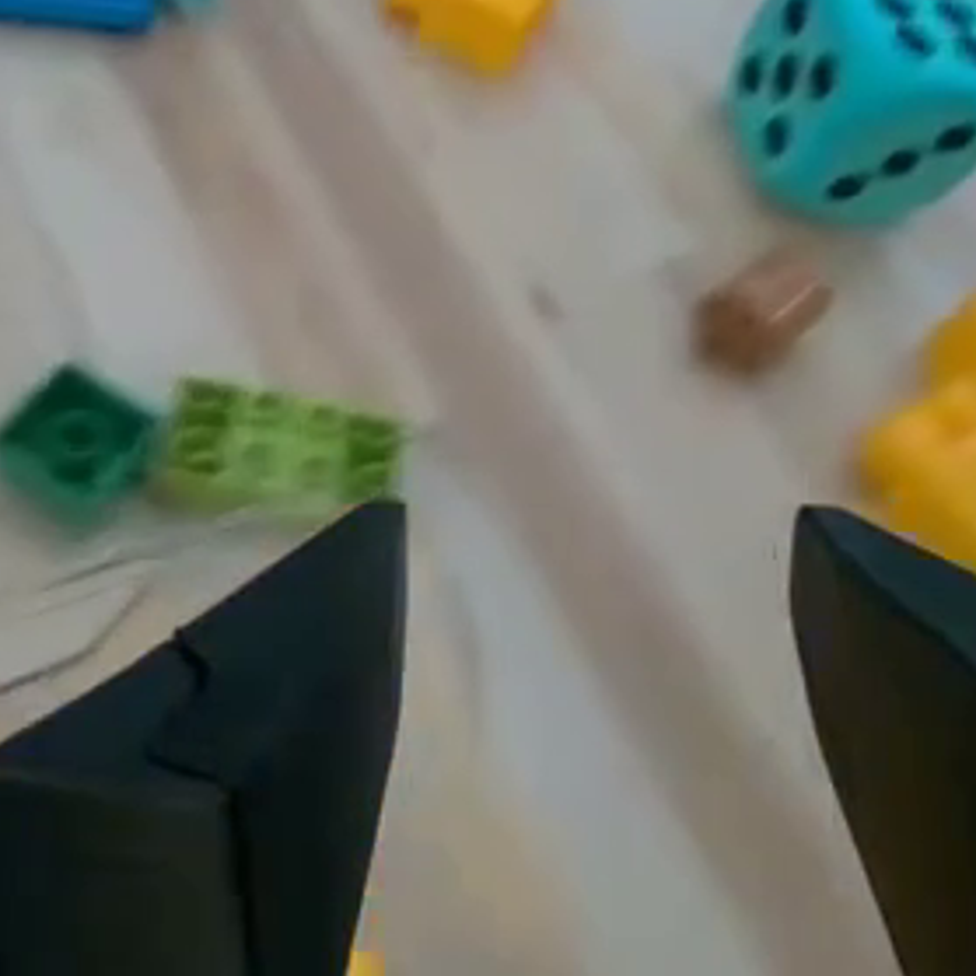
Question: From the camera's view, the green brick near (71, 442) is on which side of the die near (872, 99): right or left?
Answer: Left

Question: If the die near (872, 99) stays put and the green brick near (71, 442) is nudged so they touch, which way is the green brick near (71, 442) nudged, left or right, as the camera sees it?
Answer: Right

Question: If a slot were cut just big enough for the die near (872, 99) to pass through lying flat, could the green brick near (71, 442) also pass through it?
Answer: Yes

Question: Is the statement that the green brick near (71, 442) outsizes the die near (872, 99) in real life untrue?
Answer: Yes

